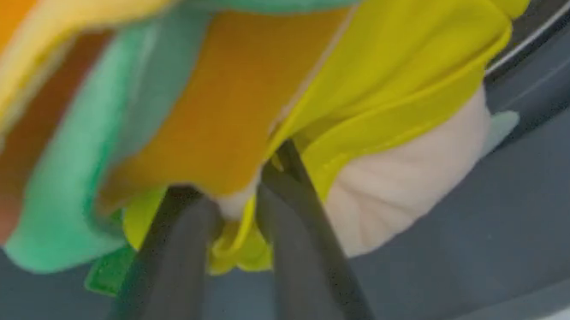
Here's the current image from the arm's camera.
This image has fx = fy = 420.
Prompt: Depth estimate for the surface at 565,297, please.
Options: 26.2 cm | 49.0 cm | 91.4 cm | 14.0 cm
Response: 14.0 cm

Prompt: Quick one: depth of the surface at 568,173?
Options: 14.6 cm | 26.4 cm | 8.1 cm | 47.5 cm
Response: 14.6 cm

Prompt: What is the depth value of the surface at 543,245?
Options: 14.1 cm | 8.7 cm
Response: 14.1 cm

Prompt: How far does the surface at 440,224 lie from the point of view of this shot?
Options: 5.8 cm | 9.7 cm | 3.5 cm | 16.2 cm
Response: 16.2 cm

Prompt: Give an estimate of the distance between the surface at 517,63 and the surface at 568,173.
Options: 8.7 cm | 4.9 cm | 15.4 cm | 27.3 cm
Response: 4.9 cm

Prompt: Report the depth value at the surface at 399,248.
Options: 9.9 cm | 6.0 cm | 3.6 cm | 16.6 cm
Response: 16.6 cm

Prompt: Looking at this photo, what's the depth of the surface at 517,63?
Options: 29.7 cm | 17.1 cm | 51.5 cm | 89.6 cm
Response: 17.1 cm

